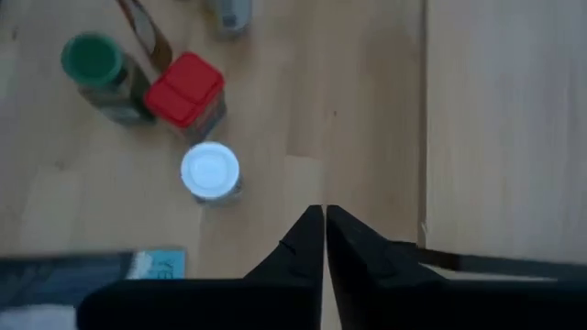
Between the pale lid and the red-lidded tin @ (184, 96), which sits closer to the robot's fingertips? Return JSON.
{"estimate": "pale lid"}
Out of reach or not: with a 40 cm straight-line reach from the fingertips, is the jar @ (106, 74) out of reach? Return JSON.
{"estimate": false}
